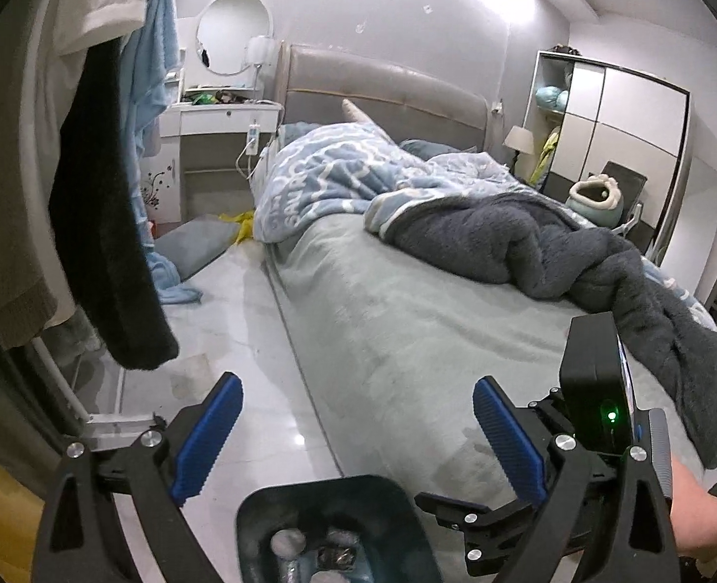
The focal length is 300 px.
Input: Which has more distance from the camera: point (228, 492) or point (235, 237)?
Output: point (235, 237)
Input: Which has more distance from the camera: point (454, 93) or point (319, 312)?
Output: point (454, 93)
Input: Which has more distance from the camera: point (578, 117) or point (155, 151)?
Output: point (578, 117)
Input: Depth estimate for point (441, 149), please. Give it in m. Digits only.
Output: 1.7
Input: In three-dimensional space, how far apart are point (235, 237) and point (319, 312) (m)? Digits only.
Output: 1.0
